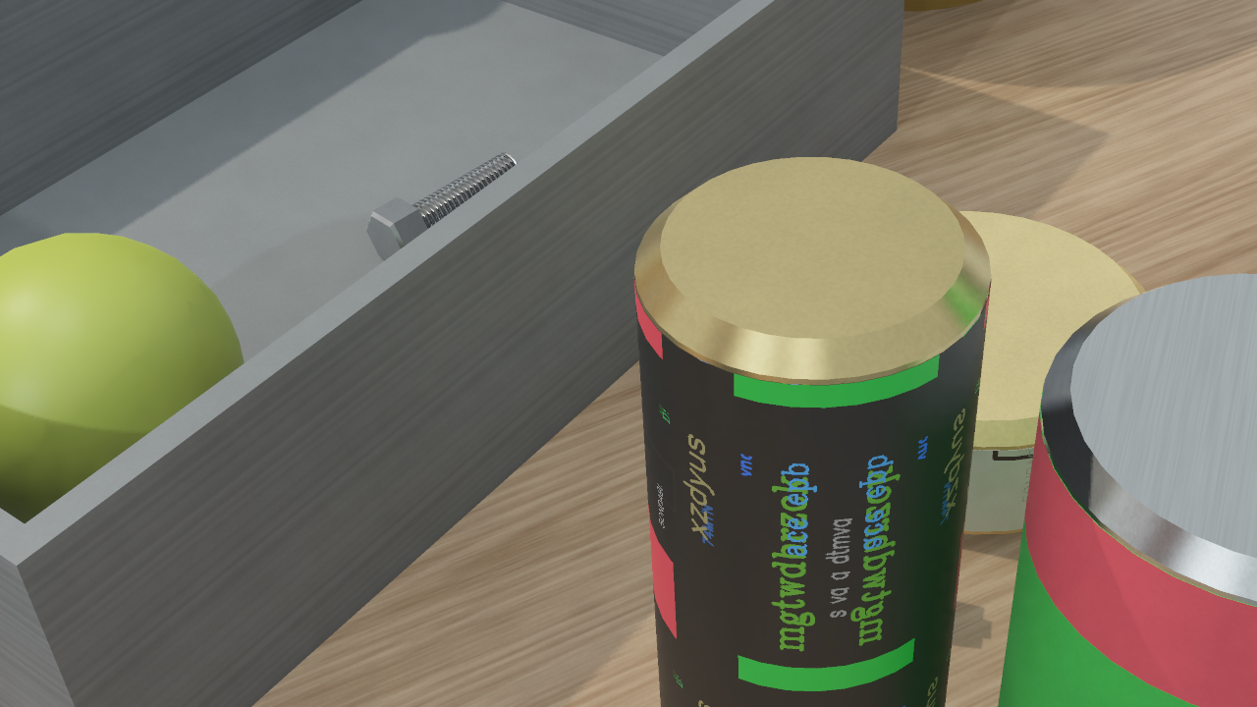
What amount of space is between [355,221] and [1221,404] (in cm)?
29.0

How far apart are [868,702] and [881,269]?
0.079 metres

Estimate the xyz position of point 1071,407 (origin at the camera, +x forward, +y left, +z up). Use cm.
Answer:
(25.8, -6.7, -0.8)

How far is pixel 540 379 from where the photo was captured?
15.99 inches

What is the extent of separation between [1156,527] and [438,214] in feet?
0.896

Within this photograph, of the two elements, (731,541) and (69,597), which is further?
(69,597)

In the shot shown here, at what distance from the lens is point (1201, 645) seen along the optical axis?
0.795 feet

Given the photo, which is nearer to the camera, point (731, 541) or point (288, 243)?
point (731, 541)

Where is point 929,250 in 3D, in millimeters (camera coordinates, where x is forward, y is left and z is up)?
(250, -44, 15)

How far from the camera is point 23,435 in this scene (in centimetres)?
35.3

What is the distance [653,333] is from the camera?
0.819ft

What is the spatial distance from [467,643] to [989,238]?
159 millimetres

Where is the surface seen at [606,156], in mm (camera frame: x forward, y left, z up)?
(394, 5, 45)

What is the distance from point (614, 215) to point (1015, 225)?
9.9 centimetres

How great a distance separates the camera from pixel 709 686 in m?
0.289

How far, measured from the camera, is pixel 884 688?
11.14 inches

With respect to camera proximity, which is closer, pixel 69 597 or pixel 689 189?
pixel 69 597

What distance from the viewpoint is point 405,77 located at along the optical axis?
0.549m

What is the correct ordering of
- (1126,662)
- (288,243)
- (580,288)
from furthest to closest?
(288,243)
(580,288)
(1126,662)

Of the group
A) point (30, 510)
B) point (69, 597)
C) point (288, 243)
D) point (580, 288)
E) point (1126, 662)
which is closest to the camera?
point (1126, 662)

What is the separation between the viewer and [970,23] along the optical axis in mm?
563

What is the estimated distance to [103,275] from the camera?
0.363 m
